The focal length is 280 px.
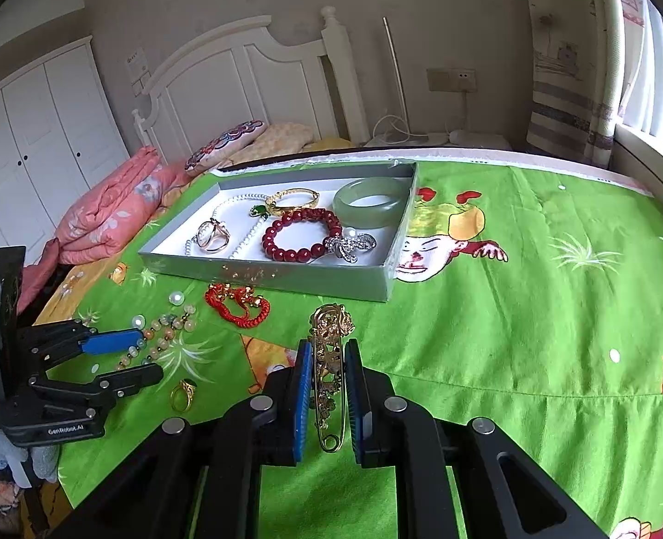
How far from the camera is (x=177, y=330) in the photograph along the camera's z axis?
0.211 meters

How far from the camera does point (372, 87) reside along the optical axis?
910 millimetres

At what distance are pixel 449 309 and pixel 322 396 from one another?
0.334 feet

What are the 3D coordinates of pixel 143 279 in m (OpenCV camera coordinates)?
(-0.228, 0.010, 0.290)

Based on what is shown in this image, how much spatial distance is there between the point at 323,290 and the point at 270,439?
0.138 m

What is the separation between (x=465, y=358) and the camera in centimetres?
13.9

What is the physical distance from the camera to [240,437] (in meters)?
0.059

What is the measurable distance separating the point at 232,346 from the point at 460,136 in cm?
92.6

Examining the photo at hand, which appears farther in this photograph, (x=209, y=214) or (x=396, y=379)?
(x=209, y=214)

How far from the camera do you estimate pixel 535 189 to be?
0.823ft

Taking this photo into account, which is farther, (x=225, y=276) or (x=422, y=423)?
(x=225, y=276)

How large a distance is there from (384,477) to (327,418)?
0.136 feet

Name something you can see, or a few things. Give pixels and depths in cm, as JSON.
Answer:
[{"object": "gold brooch pin", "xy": [330, 367], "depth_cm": 11.4}, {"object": "silver brooch", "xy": [349, 245], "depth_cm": 21.2}]

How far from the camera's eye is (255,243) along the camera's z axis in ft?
0.923

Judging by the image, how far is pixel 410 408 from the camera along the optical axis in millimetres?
71

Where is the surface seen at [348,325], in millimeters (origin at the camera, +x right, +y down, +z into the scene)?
(8, 26, 132)

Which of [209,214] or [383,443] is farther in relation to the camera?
[209,214]

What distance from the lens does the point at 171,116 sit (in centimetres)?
131.8
